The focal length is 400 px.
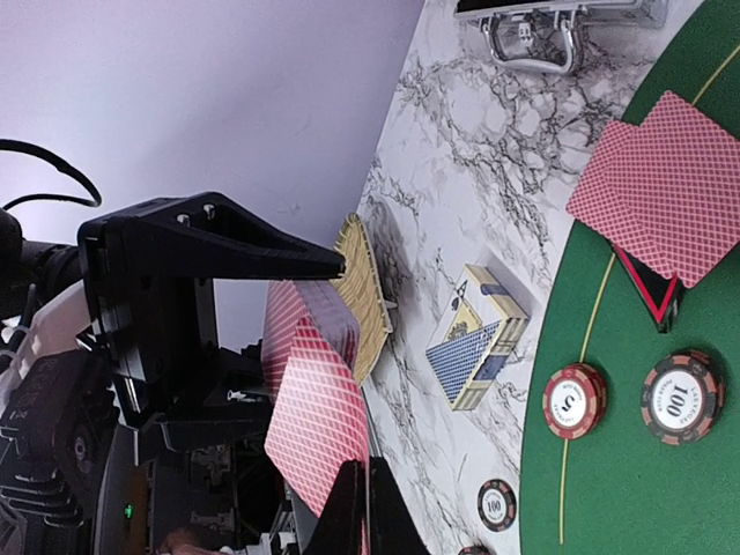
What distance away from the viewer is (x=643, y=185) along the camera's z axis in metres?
0.161

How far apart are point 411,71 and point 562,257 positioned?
355mm

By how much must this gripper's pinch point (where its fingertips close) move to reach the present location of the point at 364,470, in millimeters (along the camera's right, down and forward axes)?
(0, -5, -6)

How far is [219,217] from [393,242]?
0.313m

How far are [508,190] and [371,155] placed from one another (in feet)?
1.167

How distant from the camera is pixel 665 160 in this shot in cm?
14.9

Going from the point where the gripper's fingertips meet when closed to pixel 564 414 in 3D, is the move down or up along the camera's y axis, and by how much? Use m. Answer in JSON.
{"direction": "down", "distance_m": 0.025}

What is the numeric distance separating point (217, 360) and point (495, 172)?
0.790ft

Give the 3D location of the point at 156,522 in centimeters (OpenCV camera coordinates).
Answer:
(-179.1, 217.0, 272.2)

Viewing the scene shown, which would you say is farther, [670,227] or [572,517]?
[572,517]

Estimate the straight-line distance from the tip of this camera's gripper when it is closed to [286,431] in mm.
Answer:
40

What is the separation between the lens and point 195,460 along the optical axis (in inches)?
118.96

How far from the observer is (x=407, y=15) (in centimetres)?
48.1

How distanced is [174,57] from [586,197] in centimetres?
51.8

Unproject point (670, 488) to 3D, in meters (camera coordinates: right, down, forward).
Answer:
(0.144, 0.099, 0.128)

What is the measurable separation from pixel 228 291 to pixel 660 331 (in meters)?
0.667

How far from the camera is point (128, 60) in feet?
1.402

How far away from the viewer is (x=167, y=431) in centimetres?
15.2

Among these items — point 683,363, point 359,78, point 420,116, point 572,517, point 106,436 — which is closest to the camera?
point 106,436

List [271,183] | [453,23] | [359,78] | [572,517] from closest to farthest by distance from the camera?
[572,517], [453,23], [359,78], [271,183]

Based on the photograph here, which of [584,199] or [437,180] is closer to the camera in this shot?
[584,199]

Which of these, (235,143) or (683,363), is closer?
(683,363)

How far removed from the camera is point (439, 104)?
0.388 meters

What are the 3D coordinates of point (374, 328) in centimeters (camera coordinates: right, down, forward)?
(1.4, 5.7, 42.0)

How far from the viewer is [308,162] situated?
1.927 feet

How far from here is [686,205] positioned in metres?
0.135

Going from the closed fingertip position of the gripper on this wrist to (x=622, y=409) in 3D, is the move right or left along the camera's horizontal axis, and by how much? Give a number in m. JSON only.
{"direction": "right", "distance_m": 0.133}
